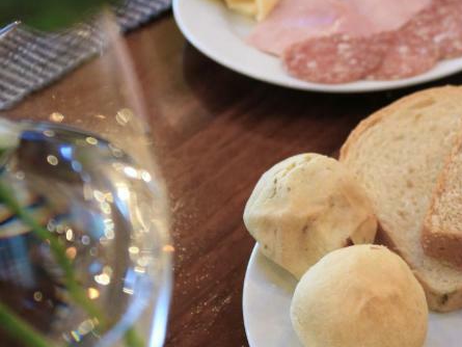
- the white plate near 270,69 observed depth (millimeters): 819
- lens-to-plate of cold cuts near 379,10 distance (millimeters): 866
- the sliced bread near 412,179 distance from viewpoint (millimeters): 749
